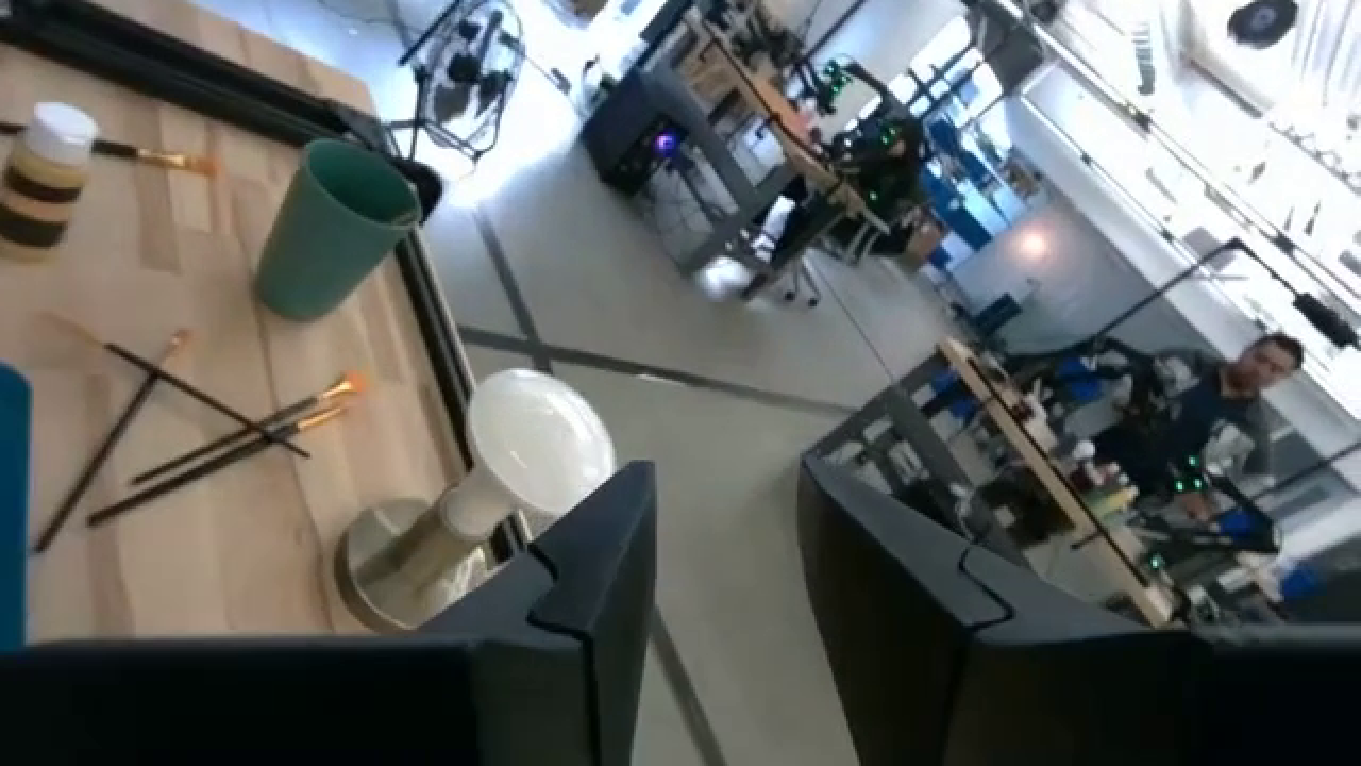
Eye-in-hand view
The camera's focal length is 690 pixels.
Q1. Suppose someone pokes the green cup so it slides left in the picture; does it go toward the centre or away from the centre of the frame?
A1. away from the centre

Q2. If the green cup were pushed a little toward the right edge of the frame, would it get farther from the centre?
A2. no

